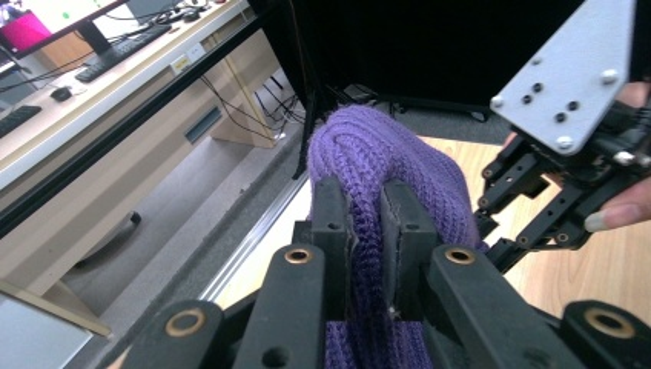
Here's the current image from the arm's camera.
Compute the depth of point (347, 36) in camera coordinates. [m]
1.608 m
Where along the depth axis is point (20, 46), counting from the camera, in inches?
50.5 in
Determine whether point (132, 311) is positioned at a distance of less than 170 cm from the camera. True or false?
True
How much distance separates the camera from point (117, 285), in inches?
58.4 in
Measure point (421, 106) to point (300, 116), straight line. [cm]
68.4 cm
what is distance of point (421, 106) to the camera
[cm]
177.5 cm
